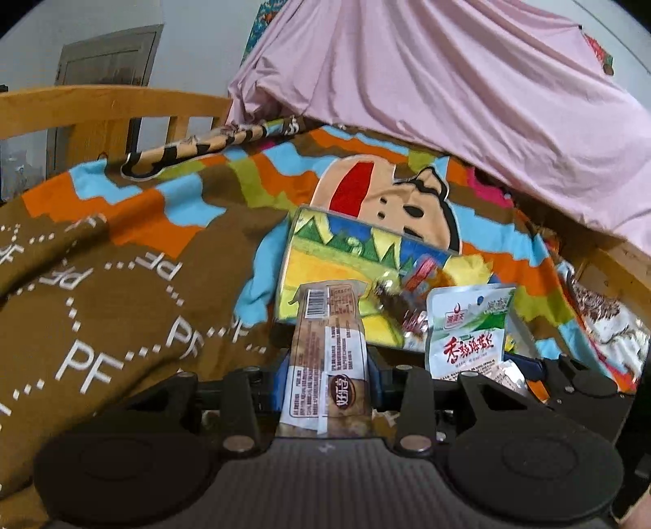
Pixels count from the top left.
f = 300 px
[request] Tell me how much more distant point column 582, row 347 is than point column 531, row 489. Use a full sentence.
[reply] In this image, point column 582, row 347 is behind point column 531, row 489 by roughly 338 mm.
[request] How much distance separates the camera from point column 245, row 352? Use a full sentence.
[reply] Relative to the camera, point column 245, row 352 sits at a depth of 228 mm.
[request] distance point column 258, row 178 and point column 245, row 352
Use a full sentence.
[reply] Point column 245, row 352 lies at a distance from point column 258, row 178 of about 311 mm.
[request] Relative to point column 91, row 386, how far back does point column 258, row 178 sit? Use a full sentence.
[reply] Along the optical axis, point column 258, row 178 is offset behind point column 91, row 386 by 331 mm.
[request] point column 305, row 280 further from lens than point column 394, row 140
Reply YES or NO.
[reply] NO.
